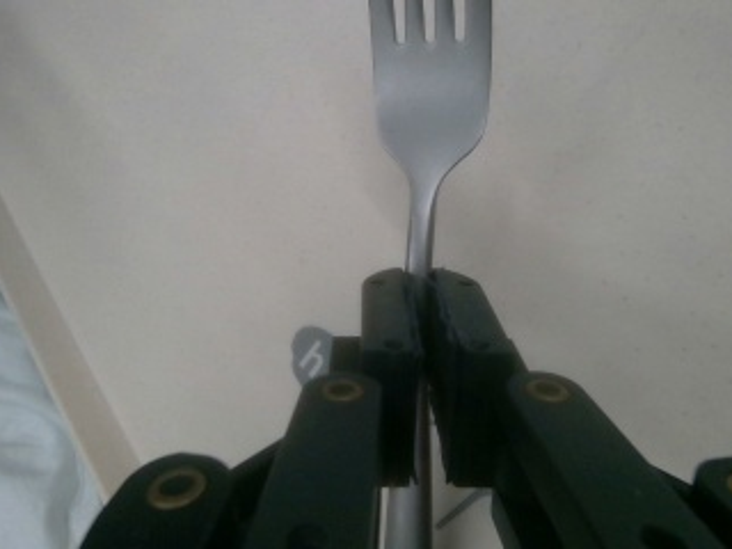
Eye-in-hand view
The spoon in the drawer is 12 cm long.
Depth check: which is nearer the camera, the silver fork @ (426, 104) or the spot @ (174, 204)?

The silver fork.

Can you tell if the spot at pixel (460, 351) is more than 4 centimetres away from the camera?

Yes.

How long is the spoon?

The spoon is 12 cm long.

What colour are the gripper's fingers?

Black or very dark green.

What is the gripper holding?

The gripper is holding a fork by its handle.

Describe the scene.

A dark gripper with brass-coloured rings at its joints grips a metal fork, whose tines point toward the top of the photo. Behind it is a plain, pale beige surface with a small grey mark bearing a white symbol. At the lower left, past the surface's edge, is some pale bluish fabric-like material.

